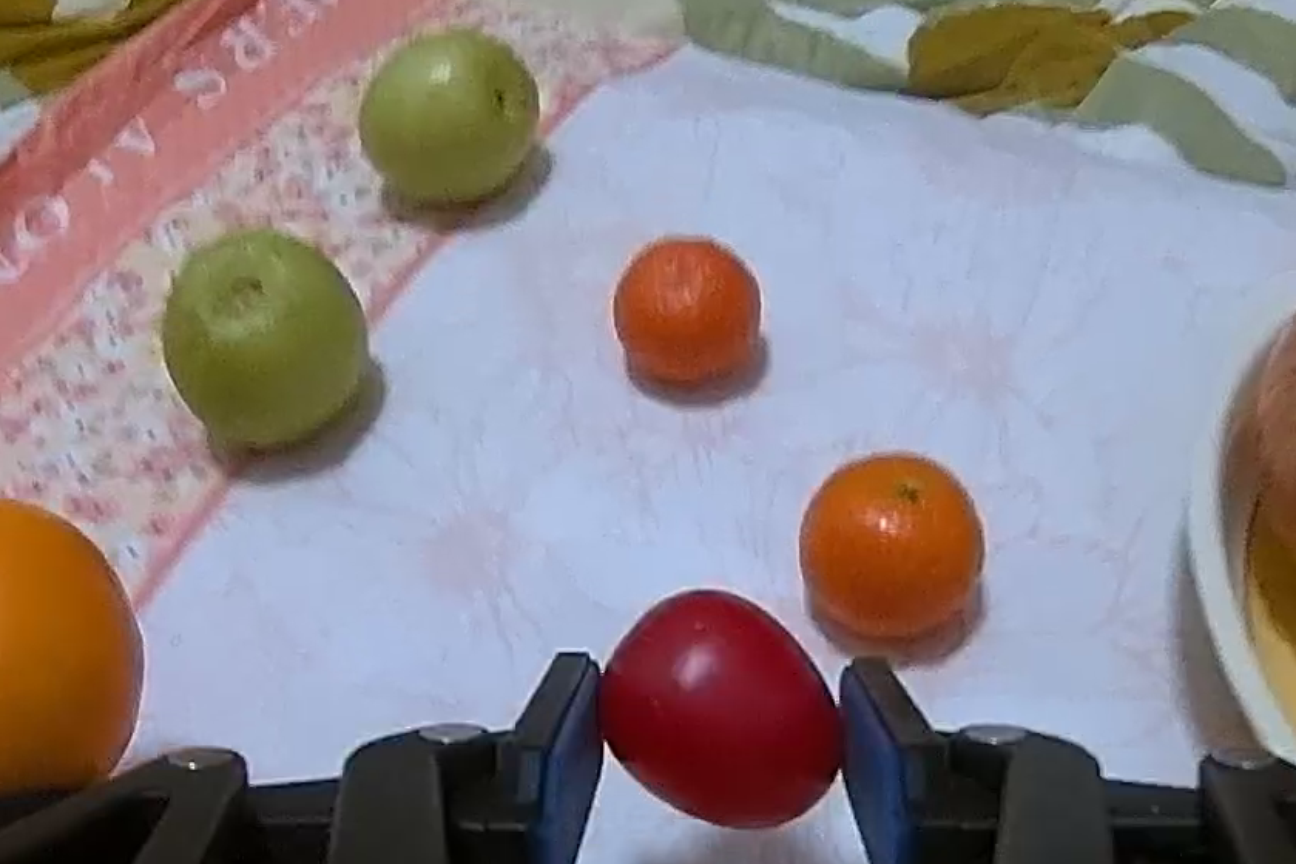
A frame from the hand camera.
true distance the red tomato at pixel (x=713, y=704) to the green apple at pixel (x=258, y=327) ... 17 centimetres
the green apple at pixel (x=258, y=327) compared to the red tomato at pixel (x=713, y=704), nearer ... the red tomato
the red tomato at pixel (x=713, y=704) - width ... 3 centimetres
